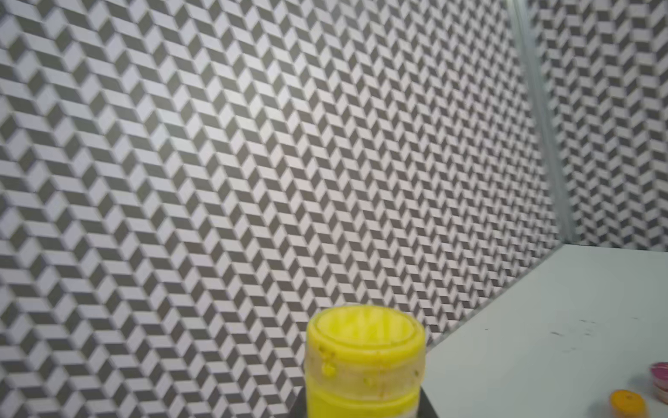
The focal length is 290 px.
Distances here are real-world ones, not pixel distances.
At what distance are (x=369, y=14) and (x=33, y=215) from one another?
1.919ft

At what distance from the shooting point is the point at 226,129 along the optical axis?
461mm

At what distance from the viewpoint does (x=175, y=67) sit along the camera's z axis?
436 millimetres

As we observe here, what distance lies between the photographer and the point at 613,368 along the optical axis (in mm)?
376

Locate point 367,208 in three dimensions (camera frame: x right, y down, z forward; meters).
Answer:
(0.067, 0.002, 0.548)

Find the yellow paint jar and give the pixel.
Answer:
(362, 380)

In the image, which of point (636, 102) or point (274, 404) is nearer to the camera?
point (274, 404)

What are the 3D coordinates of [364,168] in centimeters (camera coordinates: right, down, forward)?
(6.1, -6.9, 54.5)

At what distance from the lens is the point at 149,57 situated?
0.425 meters

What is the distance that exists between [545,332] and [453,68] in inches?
20.23

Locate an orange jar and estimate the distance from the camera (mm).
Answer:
(630, 411), 292 mm

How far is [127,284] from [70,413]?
7.06 inches

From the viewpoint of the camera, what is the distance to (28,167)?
381mm

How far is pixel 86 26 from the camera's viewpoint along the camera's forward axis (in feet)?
1.314

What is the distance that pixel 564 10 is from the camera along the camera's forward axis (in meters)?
0.611

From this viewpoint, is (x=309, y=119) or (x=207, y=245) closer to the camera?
(x=207, y=245)

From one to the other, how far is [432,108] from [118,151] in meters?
0.547

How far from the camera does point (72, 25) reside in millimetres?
396

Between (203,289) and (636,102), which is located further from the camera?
(636,102)
